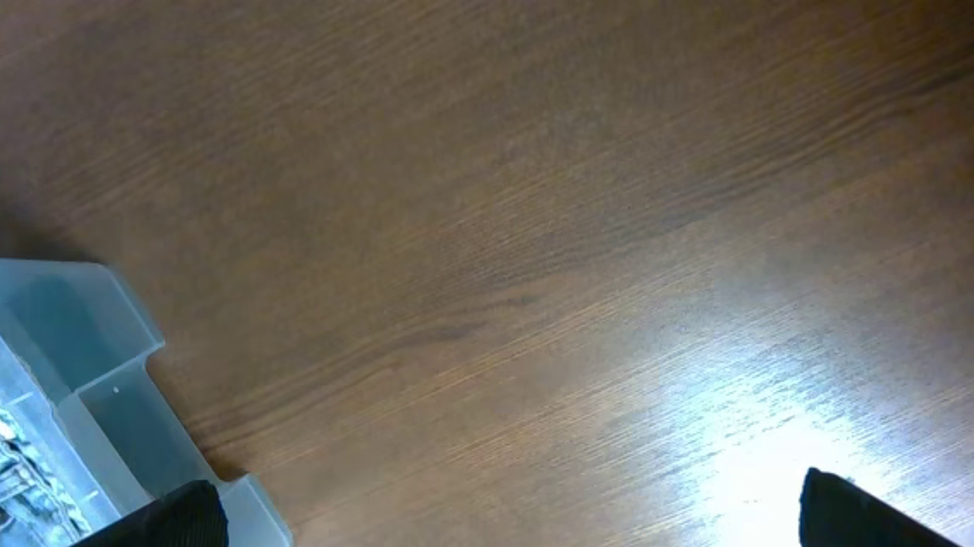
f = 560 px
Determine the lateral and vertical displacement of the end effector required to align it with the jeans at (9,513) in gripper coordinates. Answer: left 0.243 meters, down 0.140 meters
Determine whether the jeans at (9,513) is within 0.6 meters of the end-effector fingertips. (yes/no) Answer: yes
